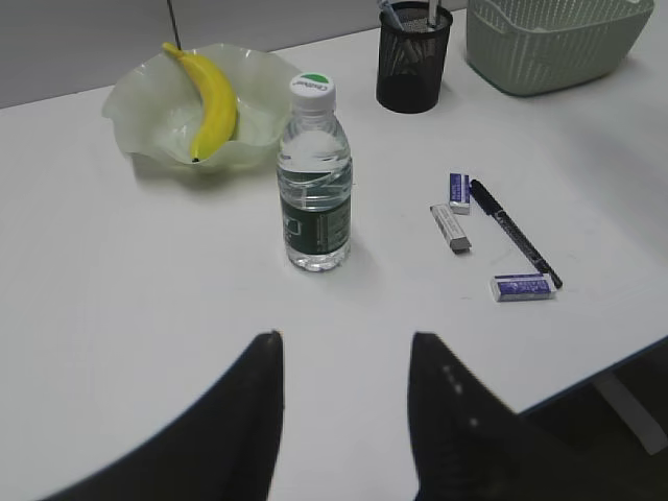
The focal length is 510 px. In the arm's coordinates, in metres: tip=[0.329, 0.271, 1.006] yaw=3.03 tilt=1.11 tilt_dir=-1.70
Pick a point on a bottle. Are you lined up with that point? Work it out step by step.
Bottle: at (314, 169)
Where the gripper would land if lowered vertically: below the picture
Offset right in the picture ≈ -0.013 m
Offset up in the picture ≈ 0.225 m
Picture right, in the arm's axes = (cos(yaw), sin(yaw)) = (cos(3.03), sin(3.03)) = (-0.994, 0.111)
Picture up, in the arm's axes = (-sin(yaw), cos(yaw)) = (-0.111, -0.994)
Move = offset right × picture right + offset up × picture up = -0.013 × (-0.994, 0.111) + 0.225 × (-0.111, -0.994) = (-0.012, -0.225) m
Target = tip + move = (0.329, 0.271) + (-0.012, -0.225) = (0.317, 0.046) m
Length of the move = √((-0.012)² + (-0.225)²) = 0.225 m
Lined up (within 0.02 m)? 0.225 ≥ 0.02, so no
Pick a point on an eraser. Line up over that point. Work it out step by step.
Eraser: at (508, 287)
Where the gripper would land if lowered vertically: below the picture
Offset right in the picture ≈ 0.151 m
Offset up in the picture ≈ 0.200 m
Picture right, in the arm's axes = (cos(yaw), sin(yaw)) = (cos(3.03), sin(3.03)) = (-0.994, 0.111)
Picture up, in the arm's axes = (-sin(yaw), cos(yaw)) = (-0.111, -0.994)
Move = offset right × picture right + offset up × picture up = 0.151 × (-0.994, 0.111) + 0.200 × (-0.111, -0.994) = (-0.172, -0.182) m
Target = tip + move = (0.329, 0.271) + (-0.172, -0.182) = (0.157, 0.089) m
Length of the move = √((-0.172)² + (-0.182)²) = 0.250 m
Lined up to begin with (within 0.02 m)? 0.250 ≥ 0.02, so no
